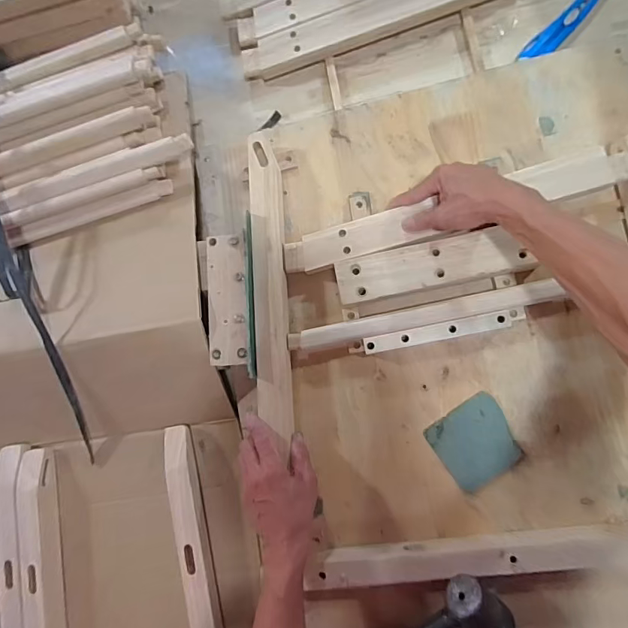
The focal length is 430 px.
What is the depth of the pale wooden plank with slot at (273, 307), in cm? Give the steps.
Edge pixels: (261, 132), (277, 433)
Actual span: about 40.5 cm
Apparent span = sqrt((277 - 261)^2 + (433 - 132)^2) = 301 px
Depth = focal length * actual span / apparent span = 430 * 40.5 / 301 = 57.9 cm
